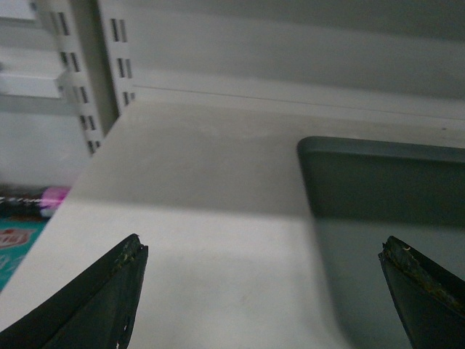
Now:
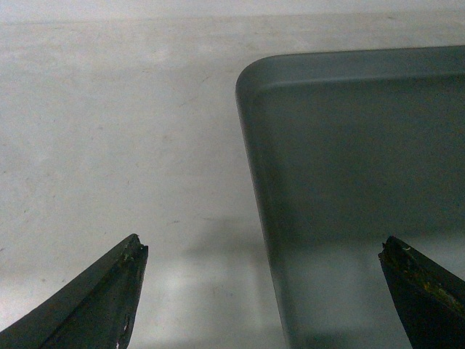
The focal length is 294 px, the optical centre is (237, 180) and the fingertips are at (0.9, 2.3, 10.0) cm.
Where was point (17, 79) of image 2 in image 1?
[182, 130]
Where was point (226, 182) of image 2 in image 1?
[287, 188]
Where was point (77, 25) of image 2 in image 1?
[209, 108]
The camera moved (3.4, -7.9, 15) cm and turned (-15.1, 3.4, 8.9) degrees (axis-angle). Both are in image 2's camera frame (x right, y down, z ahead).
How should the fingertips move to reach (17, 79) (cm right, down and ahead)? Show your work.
Match in image 1: (182, 130)
Lens distortion: small
Without the rotation = (182, 130) rotated by (15.1, -3.4, -8.9) degrees = (144, 55)
Parallax in x = 144 − 17 = 127 px
Pixels from centre = 144 − 237 = -93 px
Depth = (focal length × move right − pixels from centre × move ahead) ÷ parallax = (294 × 3.4 − (-93) × 15) ÷ 127 = (999.6 − (-1395)) ÷ 127 = 2394.6 ÷ 127 = 18.9 cm
Right of the camera = (x − centre x) × depth ÷ focal length = (17 − 237) × 18.9 ÷ 294 = -14.1 cm
Down from the camera = (y − centre y) × depth ÷ focal length = (79 − 180) × 18.9 ÷ 294 = -6.5 cm
From the fingertips = (right, down, depth) − fingertips = (-14.1, -6.5, 18.9) − (0.9, 2.3, 10.0) = (-15.0, -8.8, 8.9) cm
If I closed now, would that point be between the fingertips? no
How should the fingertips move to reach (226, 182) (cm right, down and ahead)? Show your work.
Match in image 1: (287, 188)
Lens distortion: small
Without the rotation = (287, 188) rotated by (15.1, -3.4, -8.9) degrees = (265, 103)
Parallax in y = 103 − 182 = -79 px
Pixels from centre = 103 − 180 = -77 px
Depth = (focal length × move down − pixels from centre × move ahead) ÷ parallax = (294 × (-7.9) − (-77) × 15) ÷ (-79) = (-2322.6 − (-1155)) ÷ (-79) = -1167.6 ÷ (-79) = 14.8 cm
Right of the camera = (x − centre x) × depth ÷ focal length = (226 − 237) × 14.8 ÷ 294 = -0.6 cm
Down from the camera = (y − centre y) × depth ÷ focal length = (182 − 180) × 14.8 ÷ 294 = 0.1 cm
From the fingertips = (right, down, depth) − fingertips = (-0.6, 0.1, 14.8) − (0.9, 2.3, 10.0) = (-1.5, -2.2, 4.8) cm
If I closed now, would that point be between the fingertips? no
